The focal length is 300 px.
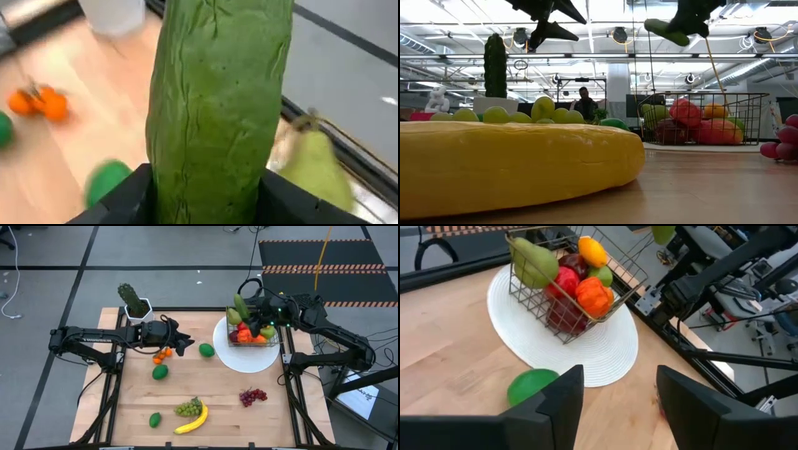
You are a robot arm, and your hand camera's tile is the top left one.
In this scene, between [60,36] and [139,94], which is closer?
[139,94]

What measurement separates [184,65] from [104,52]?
1.815 ft

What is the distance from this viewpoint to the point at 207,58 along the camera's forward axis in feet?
0.254

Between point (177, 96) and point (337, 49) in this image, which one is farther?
point (337, 49)

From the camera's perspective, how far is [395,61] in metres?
1.624

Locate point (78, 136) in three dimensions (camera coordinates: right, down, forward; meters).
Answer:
(-0.196, 0.040, 0.473)

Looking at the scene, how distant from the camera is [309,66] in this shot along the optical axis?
164.4cm

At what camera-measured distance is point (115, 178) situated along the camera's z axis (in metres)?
0.361

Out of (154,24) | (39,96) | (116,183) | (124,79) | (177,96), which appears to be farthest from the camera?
(154,24)

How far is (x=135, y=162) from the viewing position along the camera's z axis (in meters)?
0.437

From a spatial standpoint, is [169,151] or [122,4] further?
[122,4]

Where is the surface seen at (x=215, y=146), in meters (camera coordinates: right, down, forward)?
(0.004, 0.009, 0.081)

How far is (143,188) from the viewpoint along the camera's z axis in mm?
81

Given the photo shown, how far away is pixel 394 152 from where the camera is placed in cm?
132.6

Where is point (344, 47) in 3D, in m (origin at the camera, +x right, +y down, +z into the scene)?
(0.770, -0.340, 1.706)

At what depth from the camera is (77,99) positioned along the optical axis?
523 millimetres

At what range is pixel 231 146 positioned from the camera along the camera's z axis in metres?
0.082

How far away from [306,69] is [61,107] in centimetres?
141.2

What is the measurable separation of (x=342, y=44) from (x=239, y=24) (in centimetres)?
184.8

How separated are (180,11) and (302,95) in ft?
5.065

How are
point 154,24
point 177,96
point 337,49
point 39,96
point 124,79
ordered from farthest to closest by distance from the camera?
point 337,49 > point 154,24 > point 124,79 > point 39,96 > point 177,96

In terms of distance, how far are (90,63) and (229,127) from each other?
1.812 ft

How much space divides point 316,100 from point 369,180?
119.4cm
